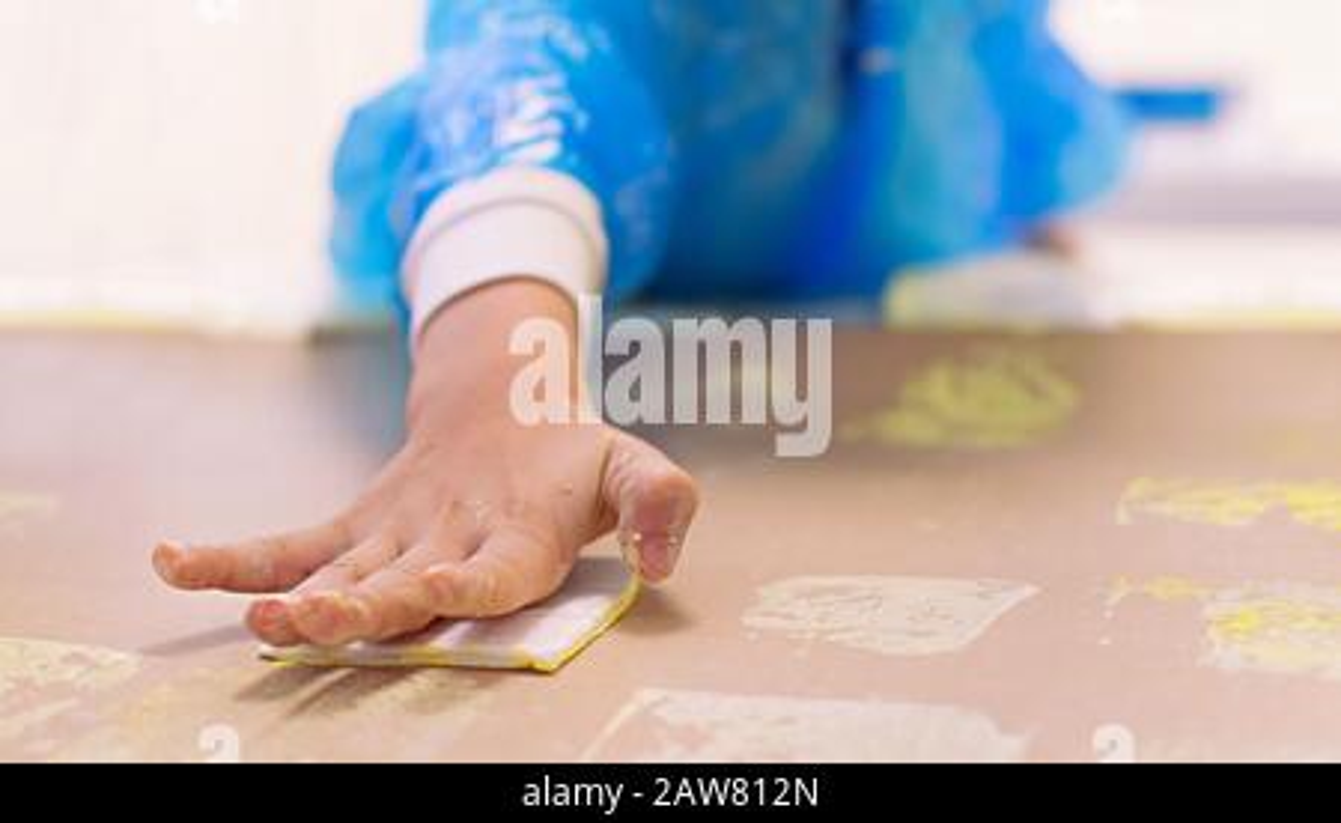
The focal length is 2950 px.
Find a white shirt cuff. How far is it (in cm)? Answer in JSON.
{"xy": [505, 240], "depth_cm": 87.8}
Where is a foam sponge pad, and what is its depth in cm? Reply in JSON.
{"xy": [502, 636], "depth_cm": 73.6}
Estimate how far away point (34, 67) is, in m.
1.232
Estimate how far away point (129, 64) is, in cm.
122.9
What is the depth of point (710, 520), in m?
0.865
